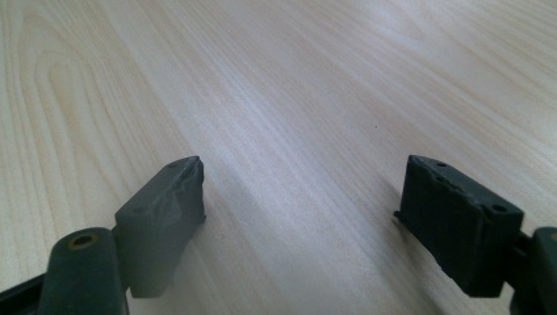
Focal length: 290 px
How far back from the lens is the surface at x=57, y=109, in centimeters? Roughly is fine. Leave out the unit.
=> 13
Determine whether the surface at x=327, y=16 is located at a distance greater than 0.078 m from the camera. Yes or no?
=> yes
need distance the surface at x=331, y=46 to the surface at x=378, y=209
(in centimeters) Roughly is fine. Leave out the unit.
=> 9
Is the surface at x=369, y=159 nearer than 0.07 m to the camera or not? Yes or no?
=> no
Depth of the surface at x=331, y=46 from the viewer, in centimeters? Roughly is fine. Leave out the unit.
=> 15
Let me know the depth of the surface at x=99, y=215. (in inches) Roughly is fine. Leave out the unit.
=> 4
